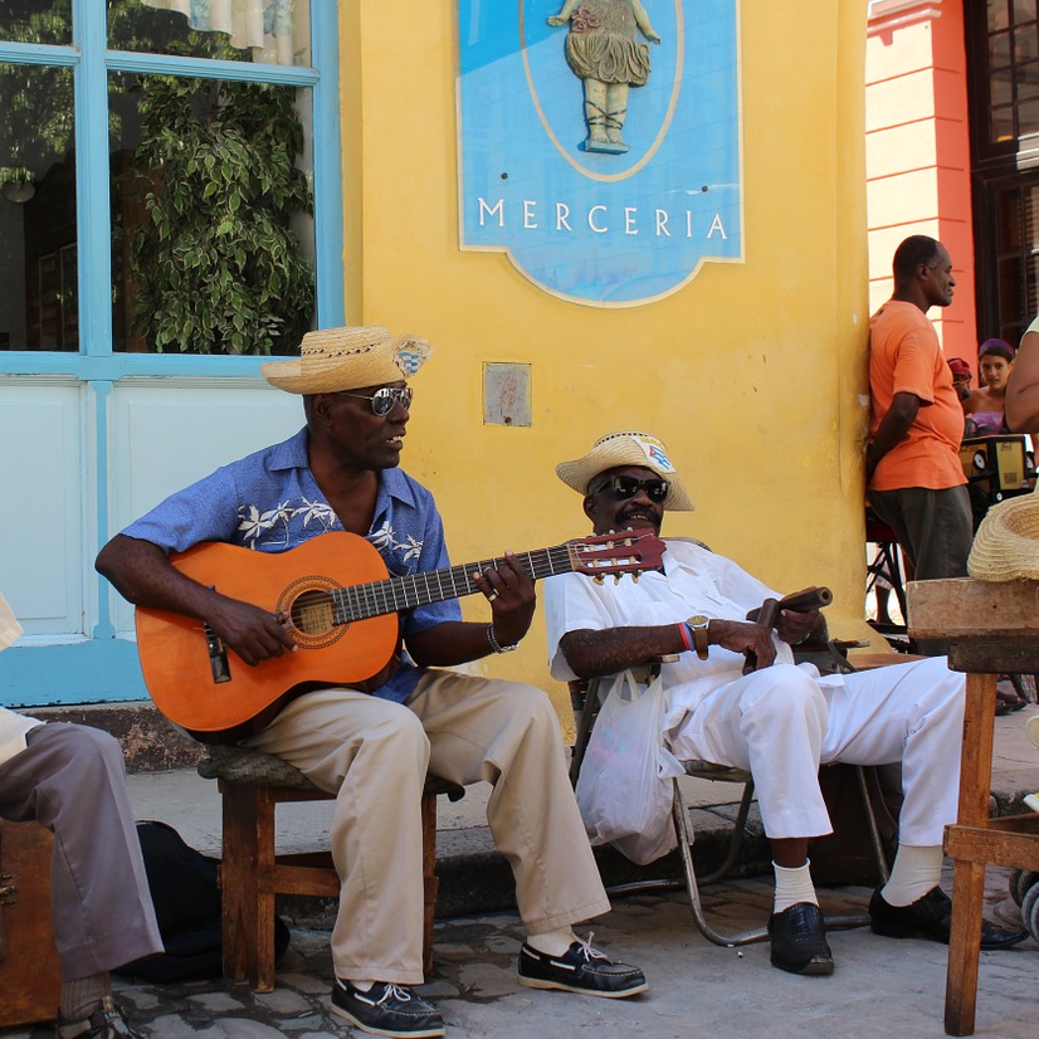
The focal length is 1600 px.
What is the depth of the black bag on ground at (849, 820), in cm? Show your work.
Edge pixels: (855, 766), (855, 886)
Actual size ≈ 33.2 cm
Size in the image = 886 - 766 = 120 px
Distance = focal length * actual size / size in the image = 1600 * 33.2 / 120 = 442.7 cm
